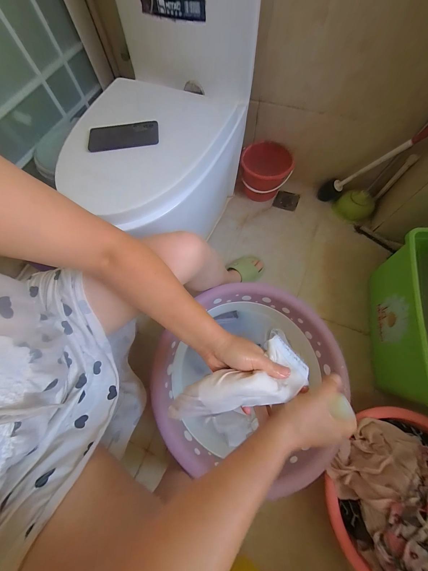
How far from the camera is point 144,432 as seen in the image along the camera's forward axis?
2.153 feet

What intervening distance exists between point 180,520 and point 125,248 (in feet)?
1.015

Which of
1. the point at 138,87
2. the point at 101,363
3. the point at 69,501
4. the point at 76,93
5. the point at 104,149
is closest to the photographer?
the point at 69,501

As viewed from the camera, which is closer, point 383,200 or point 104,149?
point 104,149

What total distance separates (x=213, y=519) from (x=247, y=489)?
0.041 meters

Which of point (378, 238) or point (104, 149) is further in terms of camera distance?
point (378, 238)

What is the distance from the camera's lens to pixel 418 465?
0.465 metres

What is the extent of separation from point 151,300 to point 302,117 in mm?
924

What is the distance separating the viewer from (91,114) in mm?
546

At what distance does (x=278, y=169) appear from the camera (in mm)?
803

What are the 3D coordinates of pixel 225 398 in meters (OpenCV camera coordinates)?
(0.014, 0.146, 0.270)

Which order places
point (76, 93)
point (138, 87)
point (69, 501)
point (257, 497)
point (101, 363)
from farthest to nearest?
point (76, 93), point (138, 87), point (101, 363), point (69, 501), point (257, 497)

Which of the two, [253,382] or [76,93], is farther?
[76,93]

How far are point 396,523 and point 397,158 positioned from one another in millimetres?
994

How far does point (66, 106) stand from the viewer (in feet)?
2.737

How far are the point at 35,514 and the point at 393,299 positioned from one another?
88.5cm

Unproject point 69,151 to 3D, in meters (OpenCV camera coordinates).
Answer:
(-0.345, -0.322, 0.499)

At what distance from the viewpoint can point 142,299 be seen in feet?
0.952

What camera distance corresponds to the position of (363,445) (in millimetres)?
512

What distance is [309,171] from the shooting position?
0.944 metres

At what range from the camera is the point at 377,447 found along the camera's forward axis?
0.502 metres

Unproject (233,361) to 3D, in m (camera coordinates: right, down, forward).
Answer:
(0.026, 0.104, 0.283)

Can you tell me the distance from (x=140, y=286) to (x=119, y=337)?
40.6 centimetres
